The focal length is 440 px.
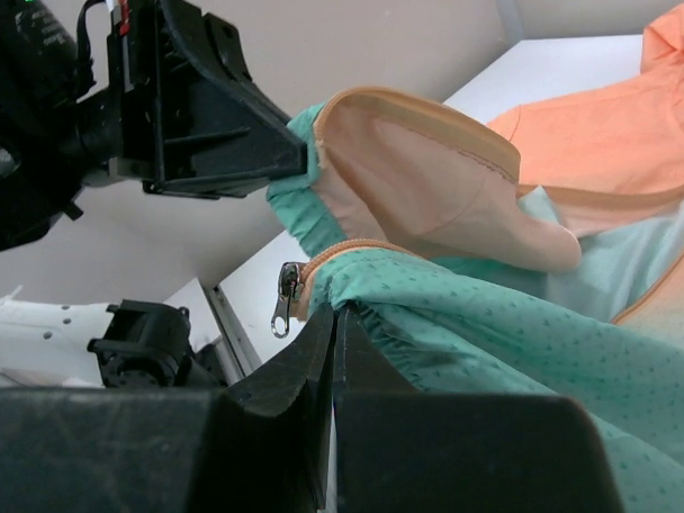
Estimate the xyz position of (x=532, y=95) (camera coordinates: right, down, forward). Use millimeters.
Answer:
(286, -242, 650)

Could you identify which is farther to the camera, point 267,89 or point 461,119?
point 267,89

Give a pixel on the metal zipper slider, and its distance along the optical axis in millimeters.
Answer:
(287, 296), 164 millimeters

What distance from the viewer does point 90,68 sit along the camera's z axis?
0.276 metres

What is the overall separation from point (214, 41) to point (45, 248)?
1.771 feet

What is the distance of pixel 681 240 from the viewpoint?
0.354 meters

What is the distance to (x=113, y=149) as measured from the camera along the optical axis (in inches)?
9.18

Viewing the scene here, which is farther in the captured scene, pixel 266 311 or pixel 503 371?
pixel 266 311

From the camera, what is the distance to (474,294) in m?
0.143

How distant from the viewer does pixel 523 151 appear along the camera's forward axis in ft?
1.793

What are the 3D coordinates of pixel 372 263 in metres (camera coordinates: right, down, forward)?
(0.010, 0.002, 0.146)

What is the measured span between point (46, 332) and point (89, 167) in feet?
0.653

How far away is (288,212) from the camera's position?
0.700ft

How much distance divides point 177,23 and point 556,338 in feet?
0.764

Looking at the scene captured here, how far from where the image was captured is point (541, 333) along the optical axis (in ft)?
0.491

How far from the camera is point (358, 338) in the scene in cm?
11.0

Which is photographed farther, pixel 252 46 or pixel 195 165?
pixel 252 46

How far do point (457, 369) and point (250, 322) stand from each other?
48.9 cm
